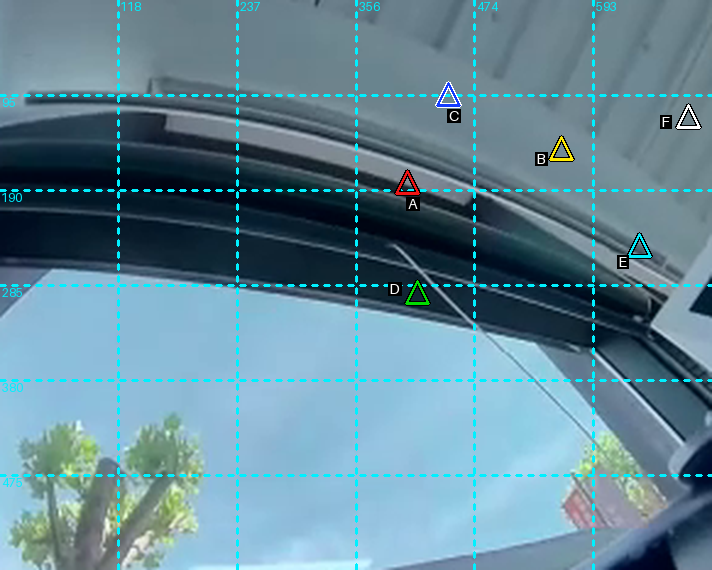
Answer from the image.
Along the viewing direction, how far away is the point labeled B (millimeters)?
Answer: 1222 millimetres
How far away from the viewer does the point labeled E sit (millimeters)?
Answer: 1245 millimetres
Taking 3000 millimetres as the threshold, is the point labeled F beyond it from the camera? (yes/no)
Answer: no
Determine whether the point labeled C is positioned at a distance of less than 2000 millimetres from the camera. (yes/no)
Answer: yes
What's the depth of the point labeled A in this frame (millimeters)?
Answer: 1078 millimetres
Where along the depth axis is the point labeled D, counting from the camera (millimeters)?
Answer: 413 millimetres
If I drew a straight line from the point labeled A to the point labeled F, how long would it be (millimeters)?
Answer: 1468 millimetres
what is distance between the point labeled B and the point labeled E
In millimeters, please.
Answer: 500 millimetres
